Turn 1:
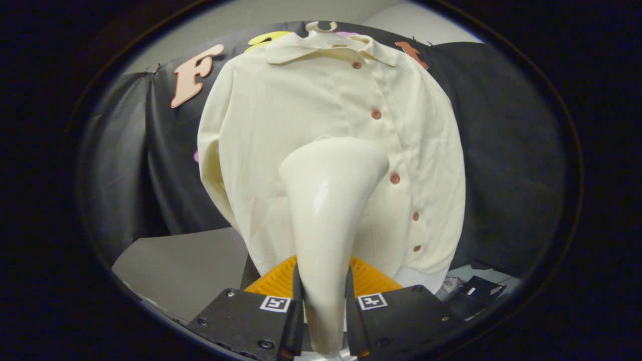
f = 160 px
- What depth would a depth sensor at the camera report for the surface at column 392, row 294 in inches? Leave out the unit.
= 2.4
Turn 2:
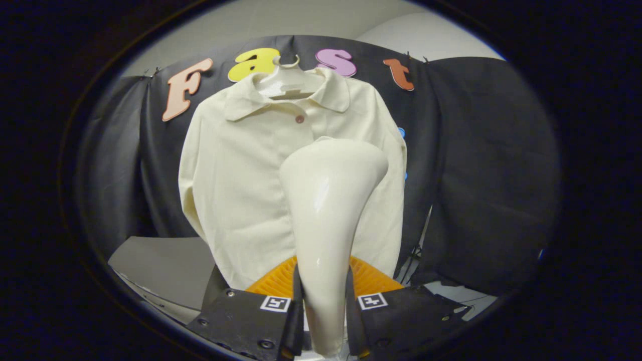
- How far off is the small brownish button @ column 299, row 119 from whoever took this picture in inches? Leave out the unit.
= 9.7
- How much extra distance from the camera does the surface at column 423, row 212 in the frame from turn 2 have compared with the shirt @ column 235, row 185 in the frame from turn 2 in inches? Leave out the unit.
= 22.0
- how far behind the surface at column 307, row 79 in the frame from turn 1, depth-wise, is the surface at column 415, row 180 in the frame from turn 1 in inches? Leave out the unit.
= 1.8
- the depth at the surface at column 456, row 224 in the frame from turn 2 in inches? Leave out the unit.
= 28.1
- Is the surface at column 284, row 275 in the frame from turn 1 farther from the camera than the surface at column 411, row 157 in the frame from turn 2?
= No
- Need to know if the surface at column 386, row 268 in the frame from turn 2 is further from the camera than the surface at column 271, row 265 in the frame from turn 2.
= Yes
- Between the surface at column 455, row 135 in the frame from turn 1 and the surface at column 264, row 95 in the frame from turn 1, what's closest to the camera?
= surface at column 264, row 95 in the frame from turn 1
